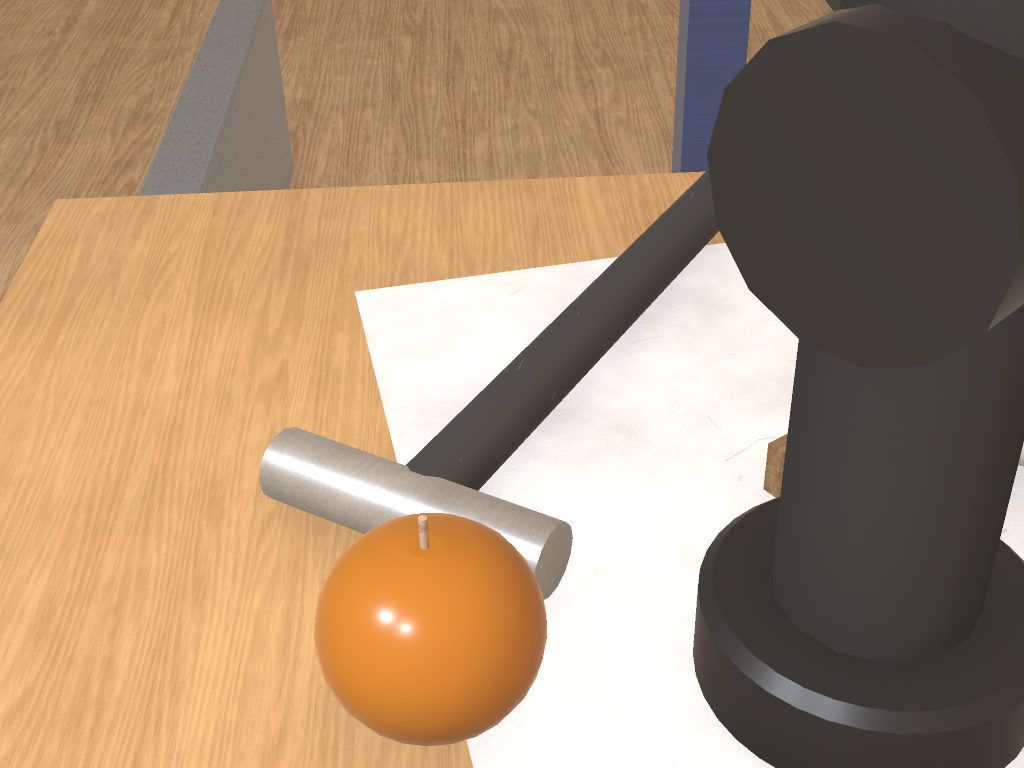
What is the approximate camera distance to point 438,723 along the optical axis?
35.4 cm

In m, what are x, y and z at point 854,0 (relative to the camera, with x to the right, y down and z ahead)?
(0.072, -0.081, 0.279)

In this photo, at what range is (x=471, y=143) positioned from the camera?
90.17 inches

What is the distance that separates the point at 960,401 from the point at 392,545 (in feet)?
0.51

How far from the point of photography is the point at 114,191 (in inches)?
85.31

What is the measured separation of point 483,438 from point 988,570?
180 millimetres

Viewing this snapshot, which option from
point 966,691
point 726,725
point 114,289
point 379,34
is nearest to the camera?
point 966,691

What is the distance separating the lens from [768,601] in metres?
0.38

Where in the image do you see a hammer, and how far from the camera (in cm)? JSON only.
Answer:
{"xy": [496, 412], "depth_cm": 47.6}

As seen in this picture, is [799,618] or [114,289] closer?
[799,618]

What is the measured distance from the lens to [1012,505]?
464 mm

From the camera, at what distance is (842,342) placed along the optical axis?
297 mm

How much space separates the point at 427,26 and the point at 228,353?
2.35 metres

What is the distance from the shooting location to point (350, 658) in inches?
13.88

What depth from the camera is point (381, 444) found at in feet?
1.65

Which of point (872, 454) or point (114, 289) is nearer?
point (872, 454)

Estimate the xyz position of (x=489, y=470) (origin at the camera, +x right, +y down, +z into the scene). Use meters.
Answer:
(-0.008, 0.031, 0.466)

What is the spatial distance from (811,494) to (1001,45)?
12.8 centimetres
